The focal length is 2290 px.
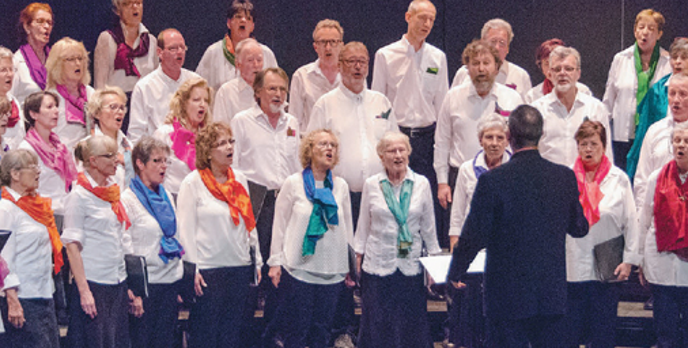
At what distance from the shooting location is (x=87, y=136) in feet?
41.5

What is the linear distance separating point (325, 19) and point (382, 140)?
130 inches

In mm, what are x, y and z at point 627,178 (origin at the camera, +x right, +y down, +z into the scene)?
(1644, 27, 13270)

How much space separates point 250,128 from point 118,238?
91.2 inches

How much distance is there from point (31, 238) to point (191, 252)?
161cm

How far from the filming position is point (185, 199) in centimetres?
1242

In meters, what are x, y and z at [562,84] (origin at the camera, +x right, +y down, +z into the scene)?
(1.34, -0.55, 14.02)

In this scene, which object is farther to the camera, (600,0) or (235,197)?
(600,0)

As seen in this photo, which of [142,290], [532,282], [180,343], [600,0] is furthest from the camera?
[600,0]

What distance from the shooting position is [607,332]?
520 inches

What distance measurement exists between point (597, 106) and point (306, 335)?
2495mm

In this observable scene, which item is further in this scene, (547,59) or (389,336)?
(547,59)

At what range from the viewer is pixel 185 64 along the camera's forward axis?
1721 cm

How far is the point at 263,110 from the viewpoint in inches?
542

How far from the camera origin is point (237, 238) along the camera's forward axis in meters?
12.5

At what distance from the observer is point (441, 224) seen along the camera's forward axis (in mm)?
17421

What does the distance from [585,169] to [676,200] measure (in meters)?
0.67

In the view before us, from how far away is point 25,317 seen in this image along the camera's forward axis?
11.0 metres

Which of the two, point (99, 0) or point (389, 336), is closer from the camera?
point (389, 336)

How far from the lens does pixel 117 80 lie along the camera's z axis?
50.0 ft

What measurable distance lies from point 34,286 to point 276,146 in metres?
3.13

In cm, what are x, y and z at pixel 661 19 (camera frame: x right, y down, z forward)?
(214, -104, 1543)

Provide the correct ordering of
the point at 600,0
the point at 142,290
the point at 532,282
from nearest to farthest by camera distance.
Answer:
the point at 532,282 → the point at 142,290 → the point at 600,0
